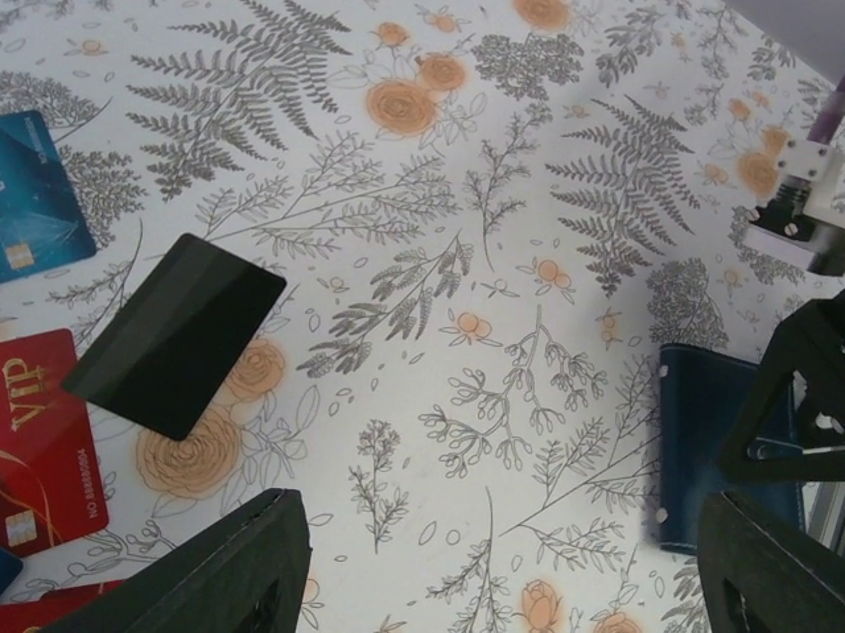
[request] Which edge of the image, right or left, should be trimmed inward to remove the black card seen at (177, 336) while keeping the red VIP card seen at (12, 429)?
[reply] Right
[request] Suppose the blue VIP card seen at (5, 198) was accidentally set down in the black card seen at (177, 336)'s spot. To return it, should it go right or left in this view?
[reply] Left
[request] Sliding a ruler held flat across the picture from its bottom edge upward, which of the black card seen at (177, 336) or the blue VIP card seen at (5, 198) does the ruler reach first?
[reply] The black card
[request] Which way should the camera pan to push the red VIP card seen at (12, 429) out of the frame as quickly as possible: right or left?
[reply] Right
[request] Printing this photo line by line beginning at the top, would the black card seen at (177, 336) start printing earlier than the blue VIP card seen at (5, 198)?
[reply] No
